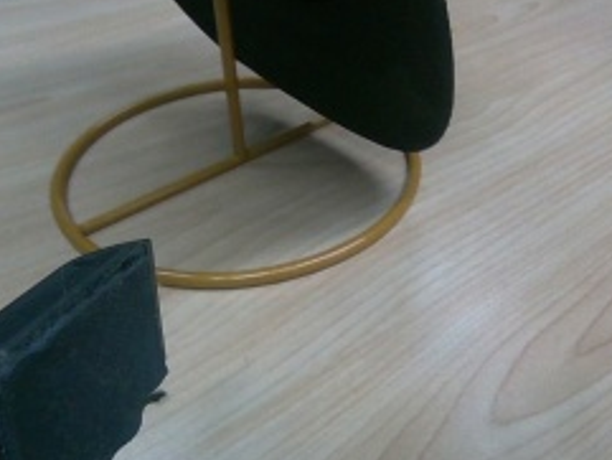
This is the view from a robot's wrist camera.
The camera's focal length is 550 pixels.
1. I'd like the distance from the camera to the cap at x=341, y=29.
~0.17 meters.
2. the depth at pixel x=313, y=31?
~0.19 meters.
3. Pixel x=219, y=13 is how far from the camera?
~0.21 meters.
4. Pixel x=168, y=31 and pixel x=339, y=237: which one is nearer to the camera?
Pixel x=339, y=237.
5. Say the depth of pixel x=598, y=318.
~0.17 meters.
